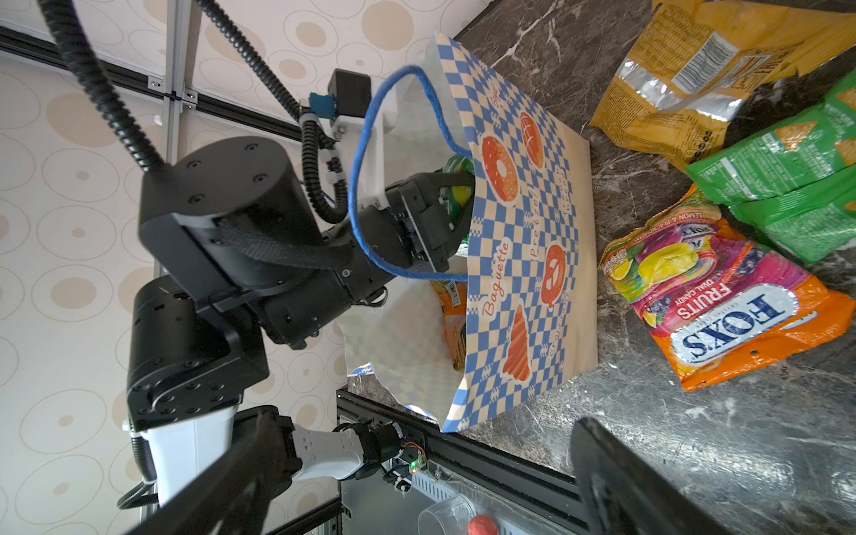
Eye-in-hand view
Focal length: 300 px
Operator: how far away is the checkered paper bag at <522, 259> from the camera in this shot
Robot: About 23.0 cm from the camera.
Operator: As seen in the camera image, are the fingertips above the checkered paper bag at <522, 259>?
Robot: No.
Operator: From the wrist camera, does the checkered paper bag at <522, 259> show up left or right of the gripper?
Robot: Easy: right.
